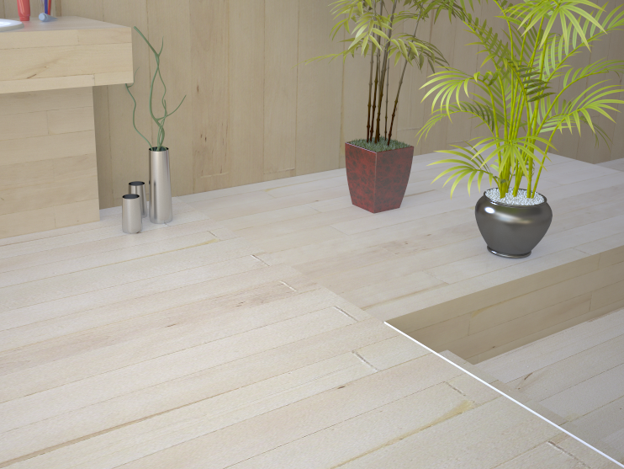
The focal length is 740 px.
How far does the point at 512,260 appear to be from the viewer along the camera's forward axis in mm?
2630

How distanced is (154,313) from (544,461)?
43.8 inches

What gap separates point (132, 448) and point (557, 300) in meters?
1.65

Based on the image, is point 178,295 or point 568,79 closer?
point 178,295

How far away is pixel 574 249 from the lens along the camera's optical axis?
2746mm

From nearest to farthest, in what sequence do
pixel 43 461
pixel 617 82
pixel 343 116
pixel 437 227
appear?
pixel 43 461 < pixel 437 227 < pixel 343 116 < pixel 617 82

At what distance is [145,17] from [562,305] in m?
1.89

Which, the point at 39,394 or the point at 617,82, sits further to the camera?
the point at 617,82

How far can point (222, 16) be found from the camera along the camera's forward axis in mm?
3052

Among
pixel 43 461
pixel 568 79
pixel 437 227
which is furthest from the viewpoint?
pixel 568 79

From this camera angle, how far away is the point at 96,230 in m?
2.78

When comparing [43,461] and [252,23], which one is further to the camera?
[252,23]

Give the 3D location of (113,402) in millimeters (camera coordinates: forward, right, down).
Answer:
(1732, -462, 389)

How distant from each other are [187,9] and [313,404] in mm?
1837

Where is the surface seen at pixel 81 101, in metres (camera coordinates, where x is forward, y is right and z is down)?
(2.68, -0.85, -0.49)

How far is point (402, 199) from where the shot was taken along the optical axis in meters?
3.12

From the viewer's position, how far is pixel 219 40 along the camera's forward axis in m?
3.08

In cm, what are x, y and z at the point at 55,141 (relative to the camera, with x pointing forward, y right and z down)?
(266, -94, -34)

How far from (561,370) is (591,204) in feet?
3.43

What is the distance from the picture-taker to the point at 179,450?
1.58 meters

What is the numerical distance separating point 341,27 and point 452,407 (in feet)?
7.06

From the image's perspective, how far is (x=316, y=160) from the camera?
358 centimetres

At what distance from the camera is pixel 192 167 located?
10.5 ft
